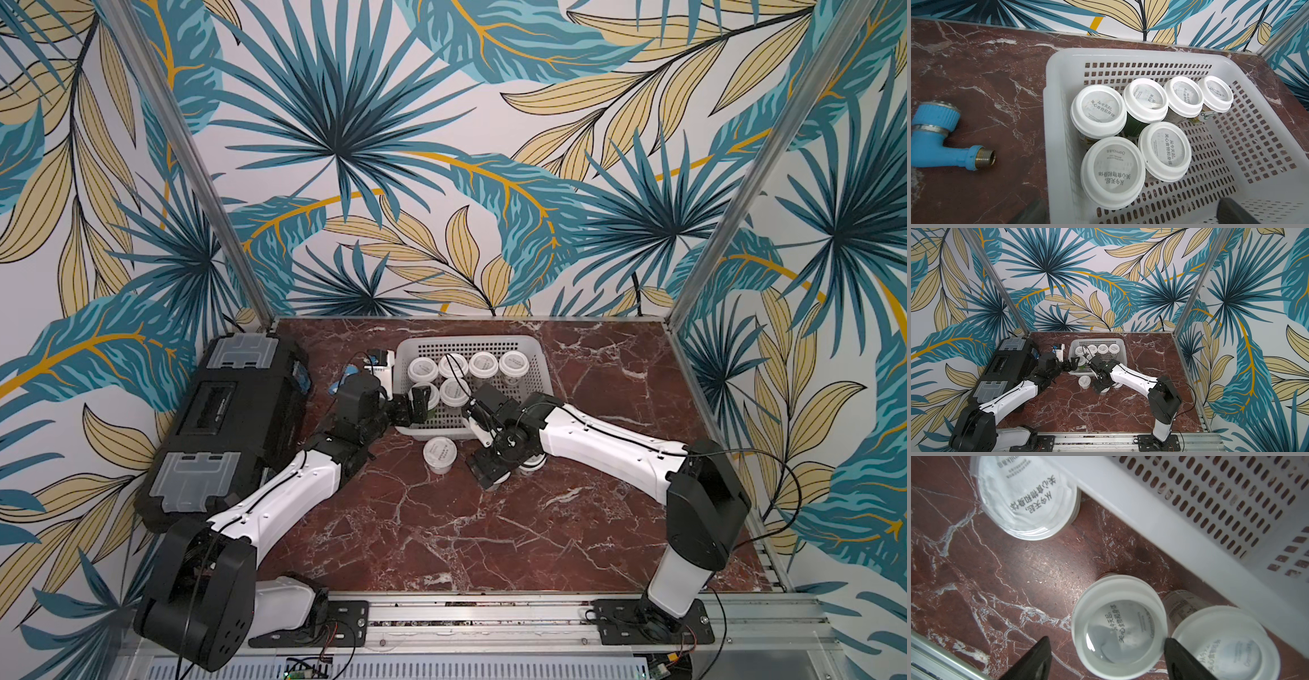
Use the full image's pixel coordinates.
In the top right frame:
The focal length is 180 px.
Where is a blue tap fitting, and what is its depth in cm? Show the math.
Pixel: (931, 144)
Endpoints: (929, 102), (935, 167)
Apparent size = √((935 - 929)² + (167 - 102)²) = 65 px
Real size ≈ 7.2 cm
Distance = focal length · real size / apparent size = 180 · 7.2 / 65 = 19.9 cm
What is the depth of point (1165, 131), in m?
0.245
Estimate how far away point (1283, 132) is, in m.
0.290
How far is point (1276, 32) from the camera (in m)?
0.669
